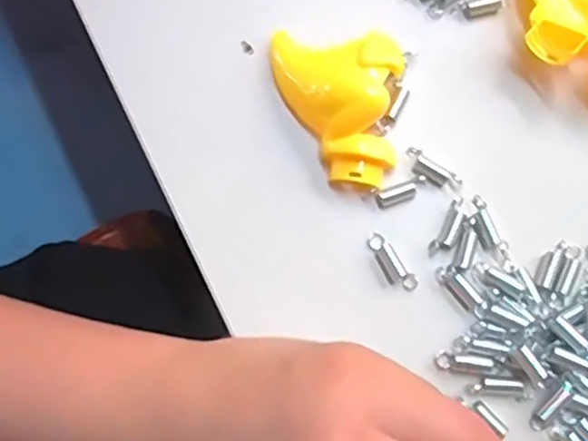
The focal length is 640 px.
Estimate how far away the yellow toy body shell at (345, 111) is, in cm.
27.5
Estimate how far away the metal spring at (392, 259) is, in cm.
27.0
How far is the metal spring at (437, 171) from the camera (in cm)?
27.9
